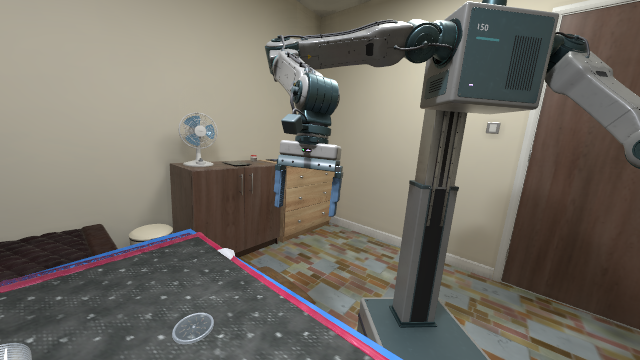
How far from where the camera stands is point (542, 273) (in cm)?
176.1

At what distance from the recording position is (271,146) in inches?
101.05

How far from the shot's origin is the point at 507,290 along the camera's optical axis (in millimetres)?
1821

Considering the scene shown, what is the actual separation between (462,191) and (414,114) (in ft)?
2.724

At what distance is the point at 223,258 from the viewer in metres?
0.700

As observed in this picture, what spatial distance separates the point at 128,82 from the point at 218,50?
0.737m

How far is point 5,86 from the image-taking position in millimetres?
1199

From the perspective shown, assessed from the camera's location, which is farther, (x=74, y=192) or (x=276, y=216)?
(x=276, y=216)

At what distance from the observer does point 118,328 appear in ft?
1.434

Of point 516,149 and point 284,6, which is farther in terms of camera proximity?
point 284,6

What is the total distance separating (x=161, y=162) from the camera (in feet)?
5.869

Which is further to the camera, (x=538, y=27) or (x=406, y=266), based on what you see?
(x=406, y=266)

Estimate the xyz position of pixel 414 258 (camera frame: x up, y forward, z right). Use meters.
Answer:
(-0.339, 1.004, 0.408)

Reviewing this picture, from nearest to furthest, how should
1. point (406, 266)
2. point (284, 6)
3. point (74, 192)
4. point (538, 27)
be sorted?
point (538, 27), point (406, 266), point (74, 192), point (284, 6)

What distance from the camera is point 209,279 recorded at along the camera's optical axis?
0.598 m

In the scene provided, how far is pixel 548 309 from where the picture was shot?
1.633 m

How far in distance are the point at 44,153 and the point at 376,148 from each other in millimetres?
2503

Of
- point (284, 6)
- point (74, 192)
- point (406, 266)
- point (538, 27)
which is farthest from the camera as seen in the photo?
point (284, 6)

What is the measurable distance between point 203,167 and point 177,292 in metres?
1.359

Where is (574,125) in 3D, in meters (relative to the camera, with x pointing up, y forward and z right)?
(0.371, 1.582, 1.731)

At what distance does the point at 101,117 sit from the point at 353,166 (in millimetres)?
2195

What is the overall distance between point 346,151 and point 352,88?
2.339 ft

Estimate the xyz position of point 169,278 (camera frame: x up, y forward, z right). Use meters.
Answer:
(-0.250, 0.590, -0.382)
